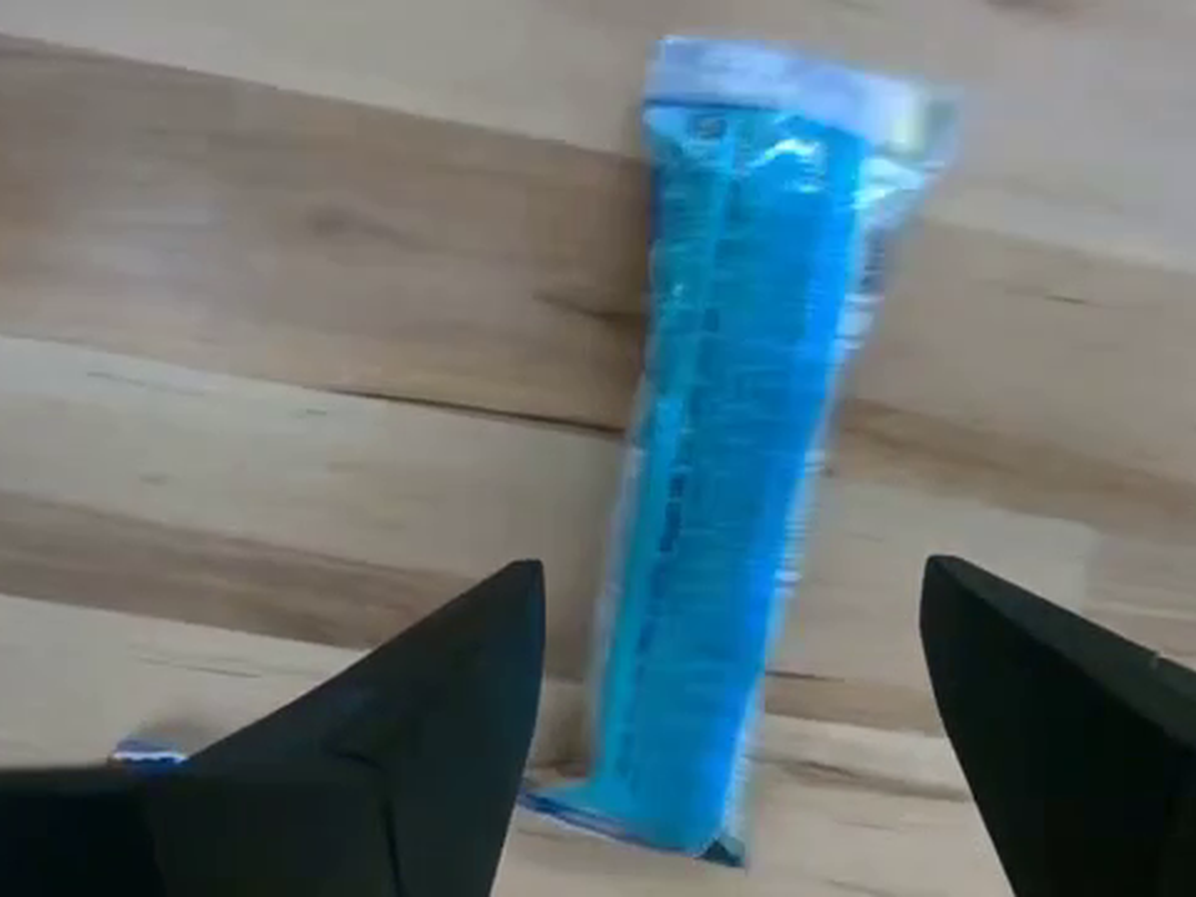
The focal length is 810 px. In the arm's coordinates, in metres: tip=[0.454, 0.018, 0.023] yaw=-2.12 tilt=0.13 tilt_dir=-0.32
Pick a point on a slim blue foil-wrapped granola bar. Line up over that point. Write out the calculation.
Slim blue foil-wrapped granola bar: pixel (751, 449)
Spot straight below the gripper: (729, 556)
Gap right in the picture ≈ 0.002 m
Gap up in the picture ≈ 0.015 m
Picture right, in the arm's axes = (cos(yaw), sin(yaw)) = (cos(-2.12), sin(-2.12)) = (-0.522, -0.853)
Picture up, in the arm's axes = (-sin(yaw), cos(yaw)) = (0.853, -0.522)
Move = gap right × picture right + gap up × picture up = 0.002 × (-0.522, -0.853) + 0.015 × (0.853, -0.522) = (0.012, -0.010) m
Goal = tip + move = (0.454, 0.018) + (0.012, -0.010) = (0.466, 0.008) m
Distance to move = √(0.012² + (-0.010)²) = 0.016 m
Lined up to begin with (within 0.02 m)? 0.016 < 0.02, so yes
